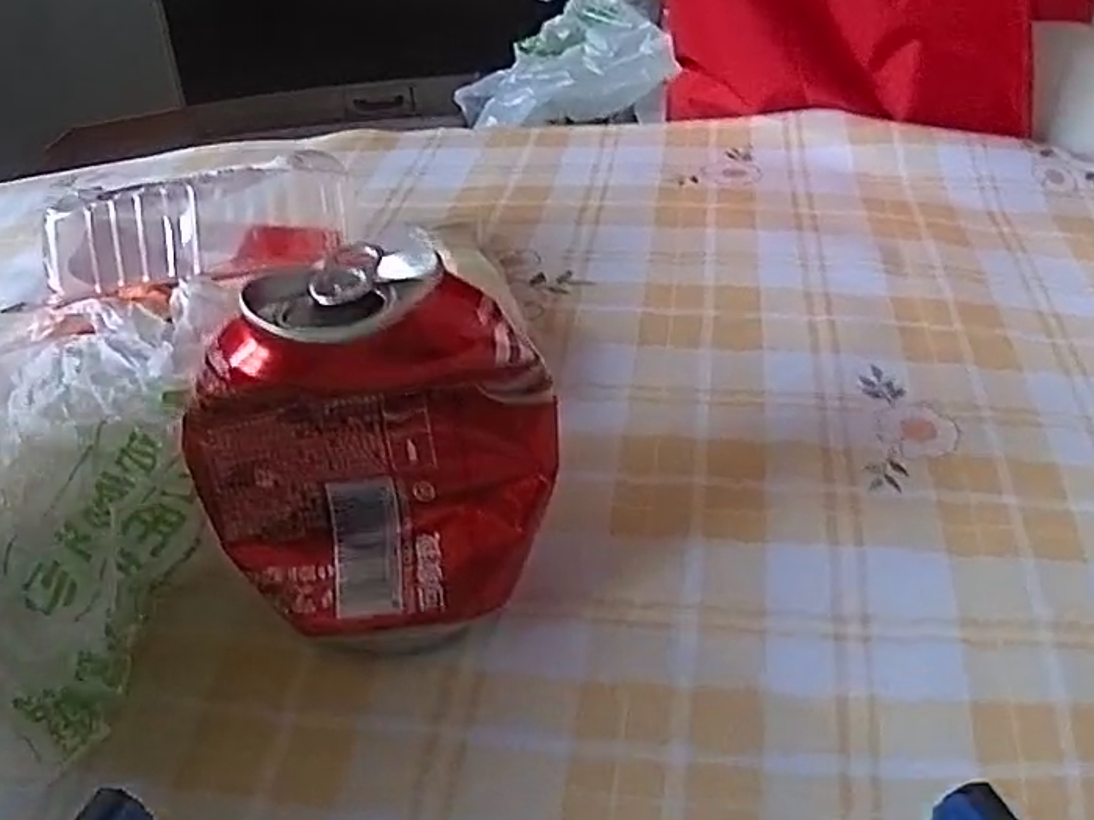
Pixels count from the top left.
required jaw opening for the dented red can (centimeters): 10
